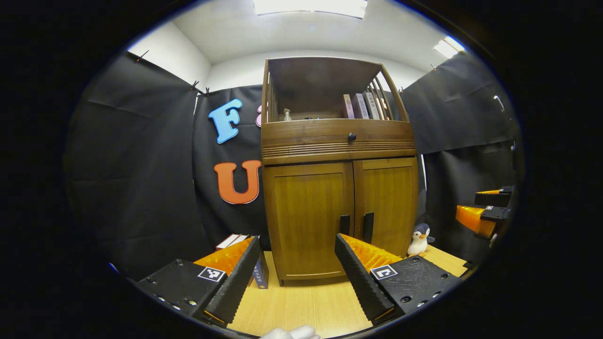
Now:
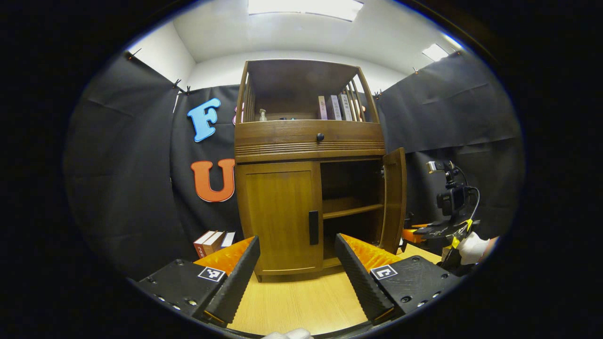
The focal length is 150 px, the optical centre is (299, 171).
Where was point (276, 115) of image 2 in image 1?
[301, 115]
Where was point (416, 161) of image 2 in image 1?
[442, 161]
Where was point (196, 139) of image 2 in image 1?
[218, 141]
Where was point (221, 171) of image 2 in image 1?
[245, 173]
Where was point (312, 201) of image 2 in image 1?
[343, 204]
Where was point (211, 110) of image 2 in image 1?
[232, 111]
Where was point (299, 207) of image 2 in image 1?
[330, 211]
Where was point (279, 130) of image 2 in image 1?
[308, 129]
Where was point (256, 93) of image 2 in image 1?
[278, 92]
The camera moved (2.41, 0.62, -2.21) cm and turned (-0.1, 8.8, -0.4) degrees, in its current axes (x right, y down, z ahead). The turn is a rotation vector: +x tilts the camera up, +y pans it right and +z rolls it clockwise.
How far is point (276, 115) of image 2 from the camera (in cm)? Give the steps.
In image 1: (301, 115)
Lens distortion: too large to triangulate
Depth by eye ≈ 82.4 cm
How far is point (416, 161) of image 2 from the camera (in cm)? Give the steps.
In image 1: (442, 161)
Lens distortion: too large to triangulate
Depth by eye ≈ 88.1 cm
